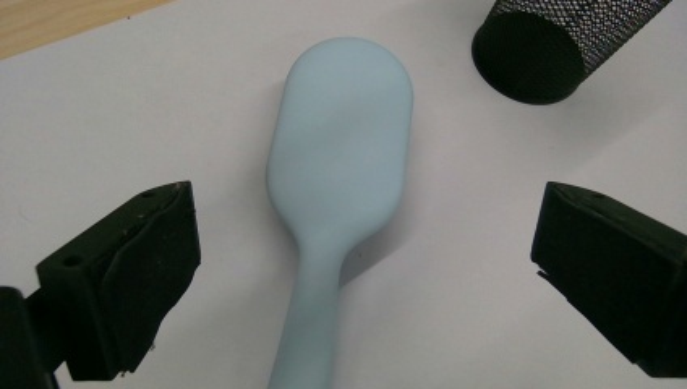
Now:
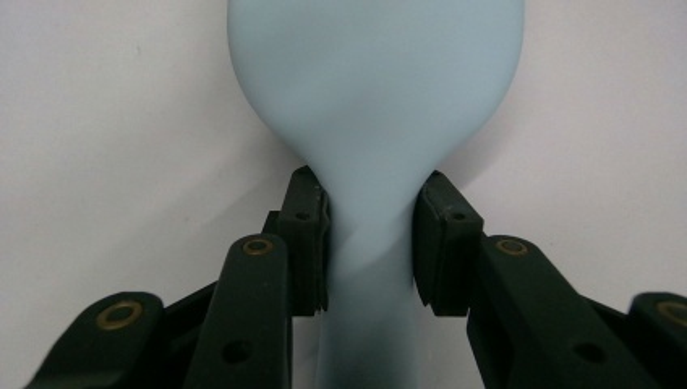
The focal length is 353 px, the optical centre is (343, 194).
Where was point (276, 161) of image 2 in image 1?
[277, 231]
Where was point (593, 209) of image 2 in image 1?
[455, 277]
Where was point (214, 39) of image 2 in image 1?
[252, 161]
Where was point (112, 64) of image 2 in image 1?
[192, 168]
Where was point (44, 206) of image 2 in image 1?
hidden
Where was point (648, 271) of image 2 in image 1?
[484, 316]
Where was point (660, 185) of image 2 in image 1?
[492, 267]
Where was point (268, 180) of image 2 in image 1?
[271, 242]
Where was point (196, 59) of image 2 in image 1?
[240, 171]
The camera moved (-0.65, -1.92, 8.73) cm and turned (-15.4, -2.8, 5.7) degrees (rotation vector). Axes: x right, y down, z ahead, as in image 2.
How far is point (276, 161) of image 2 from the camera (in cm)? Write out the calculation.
In image 1: (277, 231)
Lens distortion: small
Corrected for the turn = (277, 231) rotated by (15.4, 2.8, -5.7) degrees = (294, 141)
Parallax in y = 141 - 161 = -20 px
Pixels from centre = 141 - 194 = -53 px
Depth = (focal length · move down - pixels from centre · move ahead) / parallax = (353 · (-1.92) - (-53) · 8.73) / (-20) = (-677.76 - (-462.69)) / (-20) = -215.07 / (-20) = 10.8 cm
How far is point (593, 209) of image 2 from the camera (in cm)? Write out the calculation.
In image 1: (455, 277)
Lens distortion: small
Corrected for the turn = (455, 277) rotated by (15.4, 2.8, -5.7) degrees = (475, 169)
Parallax in x = 475 - 593 = -118 px
Pixels from centre = 475 - 343 = 132 px
Depth = (focal length · move right - pixels from centre · move ahead) / parallax = (353 · (-0.65) - 132 · 8.73) / (-118) = (-229.45 - 1152.36) / (-118) = -1381.81 / (-118) = 11.7 cm
